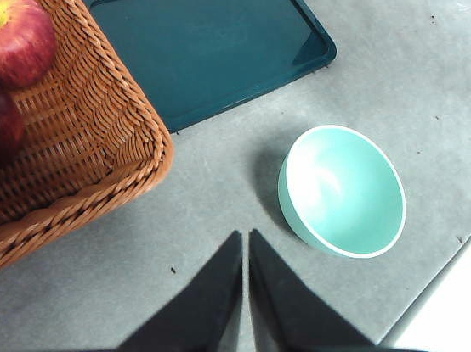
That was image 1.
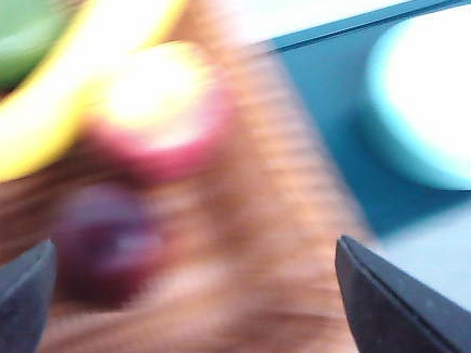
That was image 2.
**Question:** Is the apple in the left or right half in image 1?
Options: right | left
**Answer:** left

